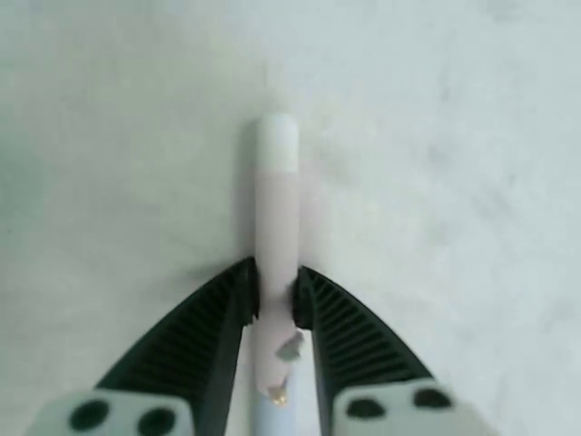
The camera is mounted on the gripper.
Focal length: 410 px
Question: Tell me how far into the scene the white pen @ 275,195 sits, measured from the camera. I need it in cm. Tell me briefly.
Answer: It's about 12.2 cm away.

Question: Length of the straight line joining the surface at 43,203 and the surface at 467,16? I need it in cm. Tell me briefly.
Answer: Estimated: 13.4 cm.

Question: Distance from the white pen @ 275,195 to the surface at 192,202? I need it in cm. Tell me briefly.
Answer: Roughly 2.5 cm in a straight line.

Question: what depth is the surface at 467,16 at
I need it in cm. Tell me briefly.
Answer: Approximately 11.8 cm.

